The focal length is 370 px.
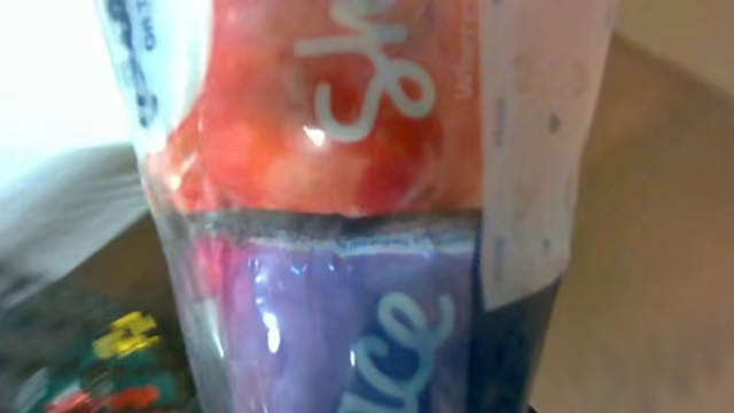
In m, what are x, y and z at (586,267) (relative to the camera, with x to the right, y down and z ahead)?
(0.213, 0.060, 0.352)

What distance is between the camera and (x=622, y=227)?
35.5 cm

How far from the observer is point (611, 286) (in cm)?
34.0

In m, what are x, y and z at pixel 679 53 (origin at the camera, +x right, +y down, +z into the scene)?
(0.333, -0.160, 0.389)

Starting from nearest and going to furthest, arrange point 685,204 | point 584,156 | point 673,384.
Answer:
point 673,384 < point 685,204 < point 584,156

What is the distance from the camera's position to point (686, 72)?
39.1cm

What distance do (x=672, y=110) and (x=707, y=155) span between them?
0.186 feet

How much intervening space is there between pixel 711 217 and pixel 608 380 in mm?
177

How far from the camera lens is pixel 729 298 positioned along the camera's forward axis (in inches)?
12.23

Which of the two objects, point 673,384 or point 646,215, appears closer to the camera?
point 673,384

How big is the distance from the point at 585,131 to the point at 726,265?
17.2 cm

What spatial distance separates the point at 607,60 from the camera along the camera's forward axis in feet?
1.386

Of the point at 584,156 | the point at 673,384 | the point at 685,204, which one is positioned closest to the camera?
the point at 673,384

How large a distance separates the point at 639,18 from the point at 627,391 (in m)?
0.380

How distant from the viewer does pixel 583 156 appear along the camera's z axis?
1.285ft

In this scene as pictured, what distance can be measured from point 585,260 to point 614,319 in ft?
0.183

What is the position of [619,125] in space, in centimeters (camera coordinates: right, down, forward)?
(27.2, -8.4, 39.1)

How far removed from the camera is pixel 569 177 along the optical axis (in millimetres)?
389

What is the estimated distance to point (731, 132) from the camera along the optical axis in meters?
0.357

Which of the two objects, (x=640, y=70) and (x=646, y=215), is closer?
(x=646, y=215)

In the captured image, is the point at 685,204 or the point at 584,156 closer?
the point at 685,204

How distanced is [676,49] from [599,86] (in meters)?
0.077

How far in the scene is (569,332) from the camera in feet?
1.106
